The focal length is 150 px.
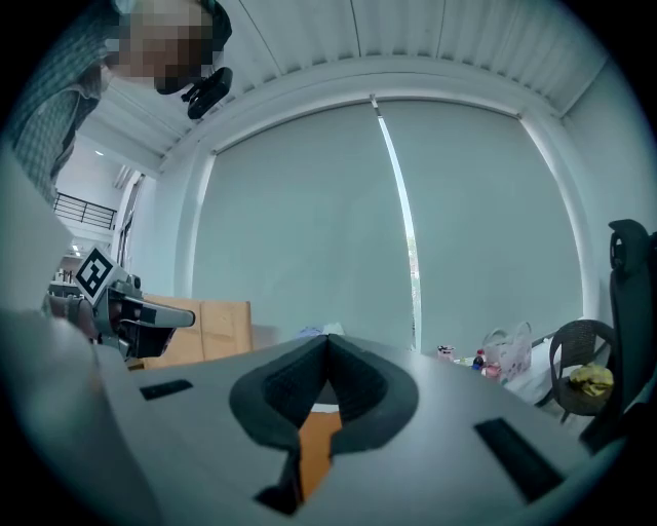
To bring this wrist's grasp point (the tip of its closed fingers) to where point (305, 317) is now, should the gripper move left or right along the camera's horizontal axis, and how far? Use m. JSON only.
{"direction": "left", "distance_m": 0.127}

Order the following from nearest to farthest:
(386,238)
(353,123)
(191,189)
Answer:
(386,238), (353,123), (191,189)

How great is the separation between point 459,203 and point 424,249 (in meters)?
0.392

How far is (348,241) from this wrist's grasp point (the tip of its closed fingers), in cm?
82.4

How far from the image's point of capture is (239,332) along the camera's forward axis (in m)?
0.711

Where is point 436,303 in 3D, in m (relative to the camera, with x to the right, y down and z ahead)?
(0.617, 0.244, 0.755)

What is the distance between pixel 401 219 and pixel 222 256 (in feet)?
4.269

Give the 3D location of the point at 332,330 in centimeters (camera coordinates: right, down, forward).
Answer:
(2.6, 38.5, 81.3)

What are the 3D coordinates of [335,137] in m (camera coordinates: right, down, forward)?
(0.059, -0.942, 1.003)

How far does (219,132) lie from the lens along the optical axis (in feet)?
3.676

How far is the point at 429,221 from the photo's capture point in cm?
80.3

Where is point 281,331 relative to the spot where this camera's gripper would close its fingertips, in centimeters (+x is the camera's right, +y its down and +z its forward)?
(-28.5, 40.0, 81.6)

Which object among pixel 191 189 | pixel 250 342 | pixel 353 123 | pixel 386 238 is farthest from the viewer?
pixel 191 189

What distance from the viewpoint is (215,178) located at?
1258 mm

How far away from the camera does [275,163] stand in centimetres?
109.0

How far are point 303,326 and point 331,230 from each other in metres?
0.608

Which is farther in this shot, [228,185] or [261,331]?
[228,185]

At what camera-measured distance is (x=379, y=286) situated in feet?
2.778

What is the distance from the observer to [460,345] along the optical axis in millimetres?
687

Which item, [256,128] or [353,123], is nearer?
[353,123]

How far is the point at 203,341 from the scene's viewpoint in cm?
75.7

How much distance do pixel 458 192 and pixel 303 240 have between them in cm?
104.6

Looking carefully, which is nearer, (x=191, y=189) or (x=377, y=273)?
(x=377, y=273)

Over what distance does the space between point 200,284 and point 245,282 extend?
0.521 metres

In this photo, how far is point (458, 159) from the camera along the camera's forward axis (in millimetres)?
772

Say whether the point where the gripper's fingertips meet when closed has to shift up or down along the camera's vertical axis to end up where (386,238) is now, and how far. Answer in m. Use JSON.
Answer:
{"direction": "up", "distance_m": 0.178}

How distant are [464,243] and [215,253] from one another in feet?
5.773
